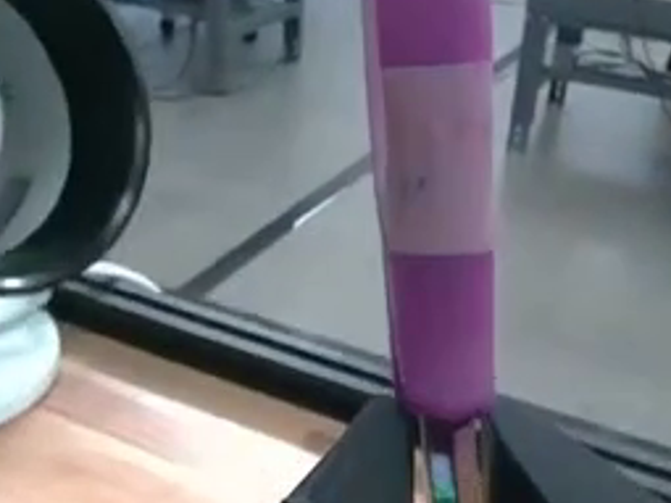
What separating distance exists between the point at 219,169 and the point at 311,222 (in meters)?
0.438

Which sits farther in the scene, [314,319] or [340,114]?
[340,114]

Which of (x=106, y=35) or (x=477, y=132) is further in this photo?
(x=106, y=35)

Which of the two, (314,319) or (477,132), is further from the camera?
(314,319)

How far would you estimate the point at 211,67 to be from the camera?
328.6cm

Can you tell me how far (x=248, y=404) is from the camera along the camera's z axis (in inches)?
14.45

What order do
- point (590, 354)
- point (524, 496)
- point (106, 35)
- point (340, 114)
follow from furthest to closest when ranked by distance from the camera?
point (340, 114)
point (590, 354)
point (106, 35)
point (524, 496)

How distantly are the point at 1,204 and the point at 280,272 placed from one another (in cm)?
186.6

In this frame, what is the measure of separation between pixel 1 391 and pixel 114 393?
0.147ft

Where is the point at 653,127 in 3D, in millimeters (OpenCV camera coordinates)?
(1171, -453, 3116)

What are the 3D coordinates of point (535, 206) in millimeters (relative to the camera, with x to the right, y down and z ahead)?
(589, -130, 2504)

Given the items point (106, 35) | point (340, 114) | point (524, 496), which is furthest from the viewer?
point (340, 114)

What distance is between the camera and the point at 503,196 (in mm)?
2573

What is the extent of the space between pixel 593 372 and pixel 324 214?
94.7 cm

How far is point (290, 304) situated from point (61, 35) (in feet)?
5.731

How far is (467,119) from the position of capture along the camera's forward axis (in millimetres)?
91

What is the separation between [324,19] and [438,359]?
167.88 inches

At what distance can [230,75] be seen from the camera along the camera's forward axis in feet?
11.263

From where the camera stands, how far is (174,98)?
10.545 ft

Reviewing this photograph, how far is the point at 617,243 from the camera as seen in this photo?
7.590ft

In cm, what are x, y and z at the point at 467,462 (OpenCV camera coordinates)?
(1.6, 2.5, 9.9)

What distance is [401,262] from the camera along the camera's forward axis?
9.8cm

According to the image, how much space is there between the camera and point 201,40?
3523mm
